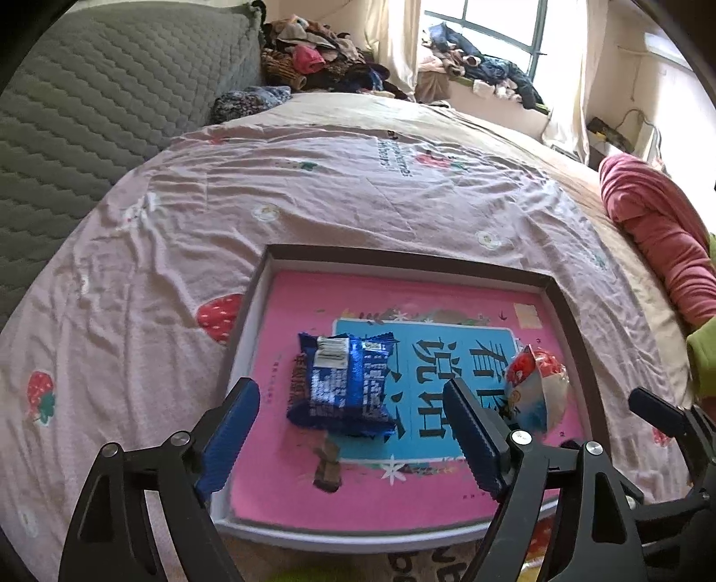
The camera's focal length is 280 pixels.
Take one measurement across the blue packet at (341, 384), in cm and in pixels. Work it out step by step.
Physical size: about 6.8 cm
Opposite edges: (341, 334), (341, 433)
Size in pixels = 433 - 334 = 99 px
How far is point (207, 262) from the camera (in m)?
0.256
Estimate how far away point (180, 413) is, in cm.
16.7
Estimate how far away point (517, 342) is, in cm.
22.8
